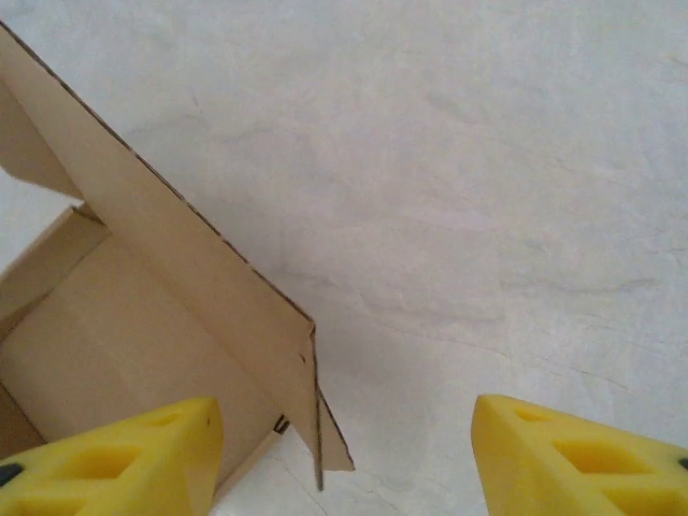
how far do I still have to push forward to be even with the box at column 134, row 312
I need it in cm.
18.9 cm

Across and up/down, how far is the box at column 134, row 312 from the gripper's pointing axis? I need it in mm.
left 151 mm, down 97 mm

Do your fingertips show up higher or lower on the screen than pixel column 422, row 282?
lower

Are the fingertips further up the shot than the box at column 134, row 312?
no

